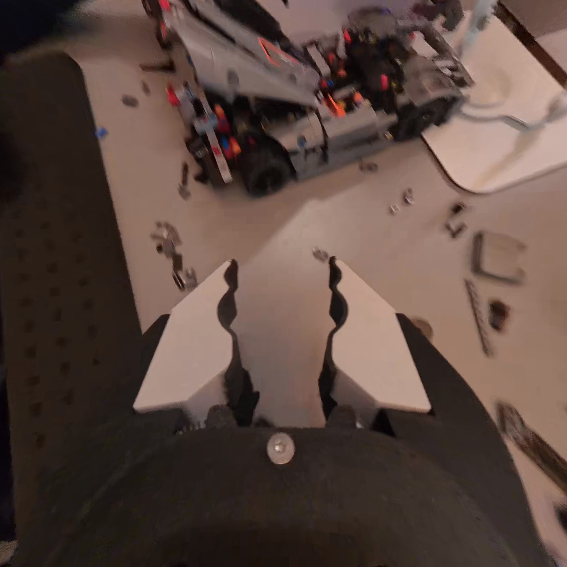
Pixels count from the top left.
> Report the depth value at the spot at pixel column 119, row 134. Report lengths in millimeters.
263 millimeters.
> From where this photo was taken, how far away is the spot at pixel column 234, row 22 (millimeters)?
142 millimeters.
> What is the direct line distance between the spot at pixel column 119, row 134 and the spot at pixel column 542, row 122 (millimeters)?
444 millimeters.
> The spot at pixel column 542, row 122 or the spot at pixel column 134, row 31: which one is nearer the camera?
The spot at pixel column 542, row 122.
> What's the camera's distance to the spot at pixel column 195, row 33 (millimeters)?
123 millimeters.
